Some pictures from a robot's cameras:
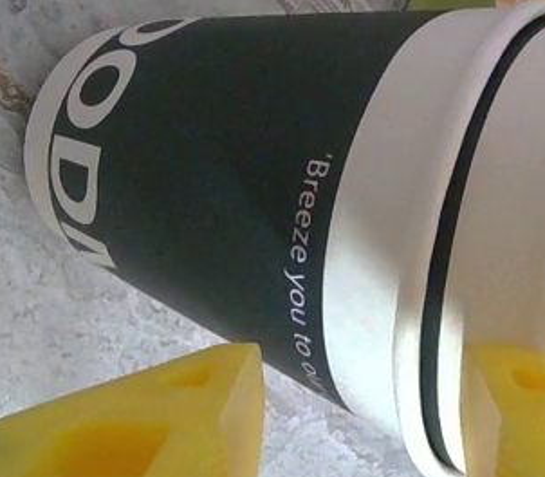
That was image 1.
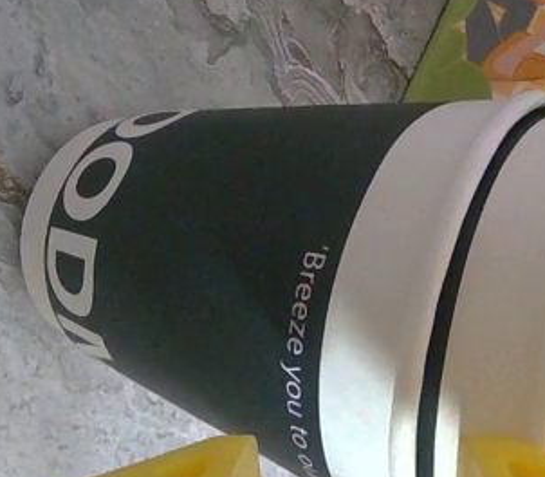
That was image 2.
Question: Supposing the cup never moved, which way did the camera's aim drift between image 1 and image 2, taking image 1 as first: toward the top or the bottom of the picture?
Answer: The top

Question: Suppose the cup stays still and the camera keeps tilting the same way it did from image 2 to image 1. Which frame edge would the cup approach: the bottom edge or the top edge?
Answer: The top edge

